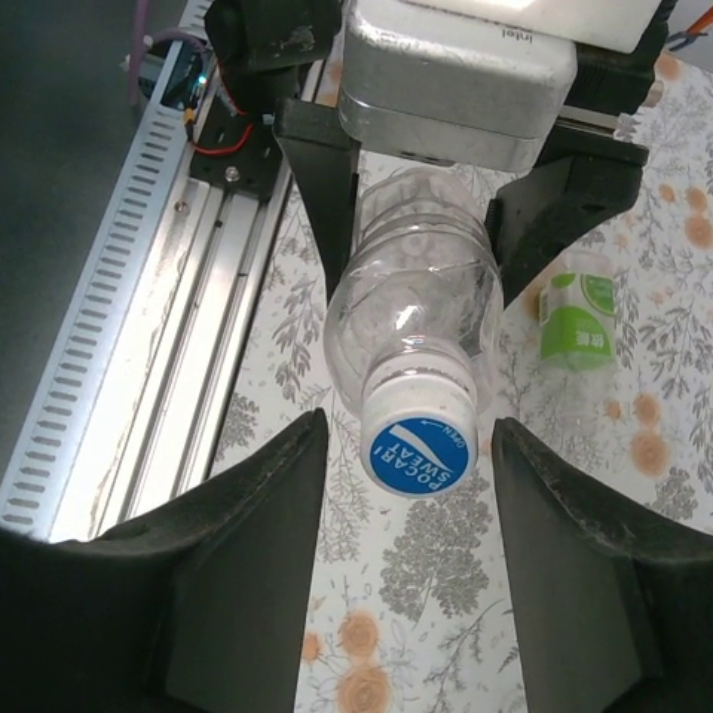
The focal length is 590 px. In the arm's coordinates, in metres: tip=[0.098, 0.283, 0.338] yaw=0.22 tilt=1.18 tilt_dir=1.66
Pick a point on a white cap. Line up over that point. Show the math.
White cap: pixel (422, 446)
Spot straight below the gripper: (409, 429)
Error right in the image ≈ 0.002 m
Error up in the image ≈ -0.006 m
Image right, in the arm's axes = (cos(yaw), sin(yaw)) = (cos(0.22), sin(0.22)) = (0.976, 0.218)
Image up, in the arm's axes = (-sin(yaw), cos(yaw)) = (-0.218, 0.976)
Move = error right · image right + error up · image up = 0.002 · (0.976, 0.218) + (-0.006) · (-0.218, 0.976) = (0.003, -0.005) m
Goal = tip + move = (0.098, 0.283) + (0.003, -0.005) = (0.101, 0.278) m
Distance to move = √(0.003² + (-0.005)²) = 0.006 m
Already lined up (within 0.02 m)? 0.006 < 0.02, so yes
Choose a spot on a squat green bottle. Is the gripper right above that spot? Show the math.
Squat green bottle: pixel (580, 315)
Spot straight below the gripper: (409, 429)
Error right in the image ≈ 0.231 m
Error up in the image ≈ 0.151 m
Image right, in the arm's axes = (cos(yaw), sin(yaw)) = (cos(0.22), sin(0.22)) = (0.976, 0.218)
Image up, in the arm's axes = (-sin(yaw), cos(yaw)) = (-0.218, 0.976)
Move = error right · image right + error up · image up = 0.231 · (0.976, 0.218) + 0.151 · (-0.218, 0.976) = (0.193, 0.198) m
Goal = tip + move = (0.098, 0.283) + (0.193, 0.198) = (0.291, 0.481) m
Distance to move = √(0.193² + 0.198²) = 0.277 m
Lined up (within 0.02 m)? 0.277 ≥ 0.02, so no
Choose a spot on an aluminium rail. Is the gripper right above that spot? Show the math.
Aluminium rail: pixel (177, 297)
Spot straight below the gripper: (409, 429)
Error right in the image ≈ -0.097 m
Error up in the image ≈ 0.153 m
Image right, in the arm's axes = (cos(yaw), sin(yaw)) = (cos(0.22), sin(0.22)) = (0.976, 0.218)
Image up, in the arm's axes = (-sin(yaw), cos(yaw)) = (-0.218, 0.976)
Move = error right · image right + error up · image up = -0.097 · (0.976, 0.218) + 0.153 · (-0.218, 0.976) = (-0.128, 0.128) m
Goal = tip + move = (0.098, 0.283) + (-0.128, 0.128) = (-0.030, 0.411) m
Distance to move = √((-0.128)² + 0.128²) = 0.181 m
Lined up (within 0.02 m)? 0.181 ≥ 0.02, so no
